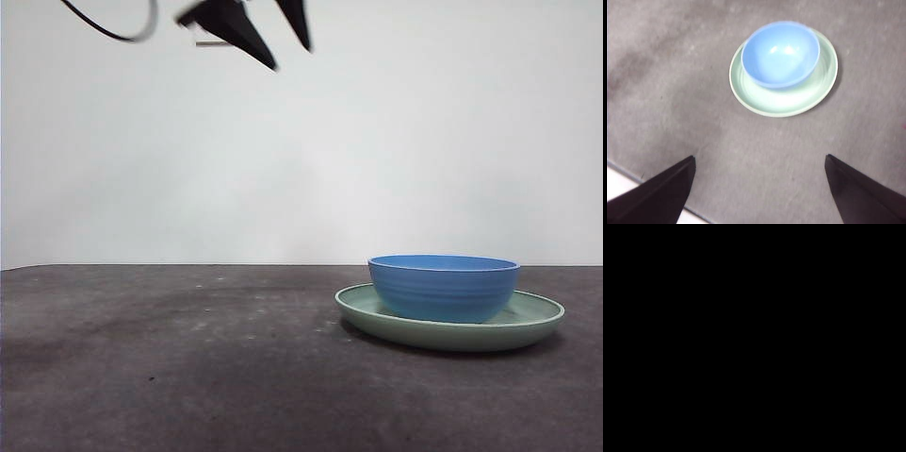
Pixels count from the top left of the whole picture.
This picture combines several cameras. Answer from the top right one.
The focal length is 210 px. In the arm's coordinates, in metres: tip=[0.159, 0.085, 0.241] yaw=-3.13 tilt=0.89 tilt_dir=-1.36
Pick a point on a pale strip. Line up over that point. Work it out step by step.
Pale strip: at (621, 179)
Where the gripper would land: (796, 201)
Error right in the picture ~ -0.314 m
Error up in the picture ~ 0.040 m
Picture right, in the arm's axes = (cos(yaw), sin(yaw)) = (cos(-3.13), sin(-3.13)) = (-1.000, -0.012)
Picture up, in the arm's axes = (-sin(yaw), cos(yaw)) = (0.012, -1.000)
Move = error right * picture right + error up * picture up = -0.314 * (-1.000, -0.012) + 0.040 * (0.012, -1.000) = (0.314, -0.036) m
Target = tip + move = (0.159, 0.085) + (0.314, -0.036) = (0.473, 0.049) m
Distance to move = sqrt(0.314**2 + (-0.036)**2) = 0.316 m
Already lined up (within 0.02 m)? 0.316 >= 0.02, so no
